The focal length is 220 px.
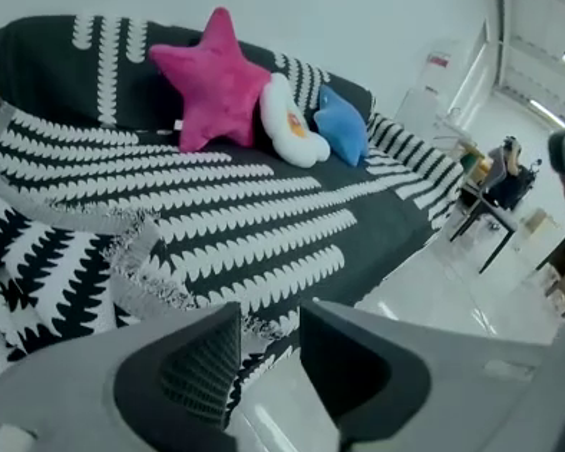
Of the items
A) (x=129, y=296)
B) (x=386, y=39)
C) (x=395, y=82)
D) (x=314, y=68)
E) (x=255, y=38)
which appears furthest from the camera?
(x=395, y=82)

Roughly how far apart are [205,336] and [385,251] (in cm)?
50.7

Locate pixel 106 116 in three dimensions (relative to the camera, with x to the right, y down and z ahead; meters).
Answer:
(-0.414, -0.242, 0.383)

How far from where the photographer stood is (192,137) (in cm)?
45.3

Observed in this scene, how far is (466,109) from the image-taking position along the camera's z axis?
2.445m

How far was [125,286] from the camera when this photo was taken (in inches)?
8.20

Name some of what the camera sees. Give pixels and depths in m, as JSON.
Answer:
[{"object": "white flower", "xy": [286, 118], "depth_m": 0.566}, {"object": "pink star", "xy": [215, 91], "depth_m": 0.404}, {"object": "blue star", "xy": [343, 126], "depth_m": 0.707}, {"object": "blanket", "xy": [248, 213], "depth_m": 0.381}]

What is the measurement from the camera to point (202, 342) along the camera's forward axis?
0.256 ft

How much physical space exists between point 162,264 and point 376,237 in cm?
45.1

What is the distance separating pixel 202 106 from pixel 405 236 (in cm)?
63.5

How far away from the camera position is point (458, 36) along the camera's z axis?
119.4cm

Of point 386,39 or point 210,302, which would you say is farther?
point 386,39

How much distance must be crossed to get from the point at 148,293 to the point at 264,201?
0.261m

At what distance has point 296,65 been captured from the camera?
0.656 m

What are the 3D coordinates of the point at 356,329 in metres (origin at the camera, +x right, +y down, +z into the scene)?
(0.029, 0.041, 0.081)

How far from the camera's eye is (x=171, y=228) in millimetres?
298

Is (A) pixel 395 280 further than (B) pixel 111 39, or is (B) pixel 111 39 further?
(A) pixel 395 280

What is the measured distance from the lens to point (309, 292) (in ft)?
1.103
